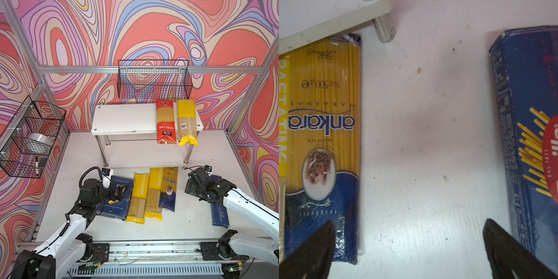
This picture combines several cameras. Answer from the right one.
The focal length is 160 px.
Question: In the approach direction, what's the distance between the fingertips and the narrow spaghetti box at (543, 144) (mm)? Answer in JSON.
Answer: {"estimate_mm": 71}

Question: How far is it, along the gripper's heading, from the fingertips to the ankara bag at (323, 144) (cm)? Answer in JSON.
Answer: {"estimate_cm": 10.4}

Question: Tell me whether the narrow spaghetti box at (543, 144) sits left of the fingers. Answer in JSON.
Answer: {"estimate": false}

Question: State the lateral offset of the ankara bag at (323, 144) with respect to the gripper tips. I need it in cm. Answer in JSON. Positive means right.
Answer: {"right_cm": -9.8}

